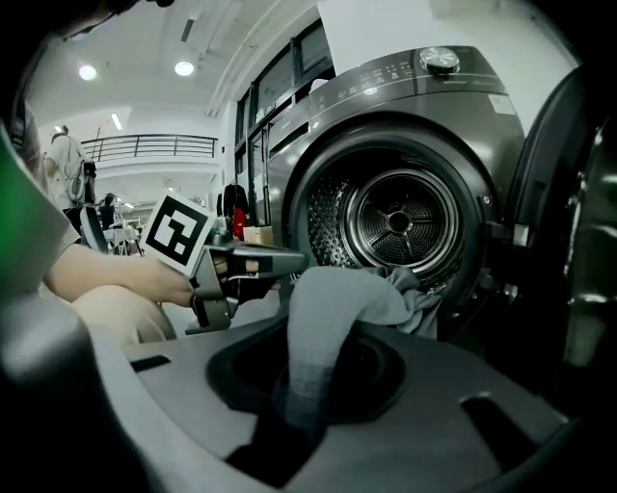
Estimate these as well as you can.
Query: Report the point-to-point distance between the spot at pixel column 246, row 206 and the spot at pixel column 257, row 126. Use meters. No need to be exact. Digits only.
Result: 1.75
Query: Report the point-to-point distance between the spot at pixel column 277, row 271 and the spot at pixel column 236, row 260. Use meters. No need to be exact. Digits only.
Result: 0.05
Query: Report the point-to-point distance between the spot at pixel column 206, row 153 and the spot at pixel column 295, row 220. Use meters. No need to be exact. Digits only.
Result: 5.47
